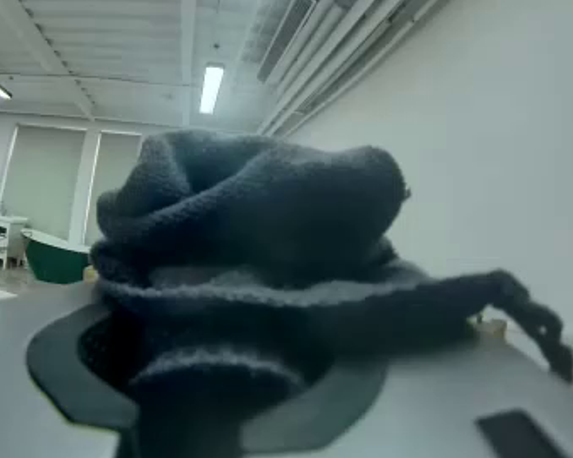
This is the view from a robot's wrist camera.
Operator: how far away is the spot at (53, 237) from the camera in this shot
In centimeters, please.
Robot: 300.9 cm.
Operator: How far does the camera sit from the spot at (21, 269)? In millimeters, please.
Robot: 2749 mm.
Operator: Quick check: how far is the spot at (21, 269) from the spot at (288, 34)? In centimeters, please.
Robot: 477.9 cm.
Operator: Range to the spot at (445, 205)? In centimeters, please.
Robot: 156.0 cm.
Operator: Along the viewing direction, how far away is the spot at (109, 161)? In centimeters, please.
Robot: 346.3 cm.
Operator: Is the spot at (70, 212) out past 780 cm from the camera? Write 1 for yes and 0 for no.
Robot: 0
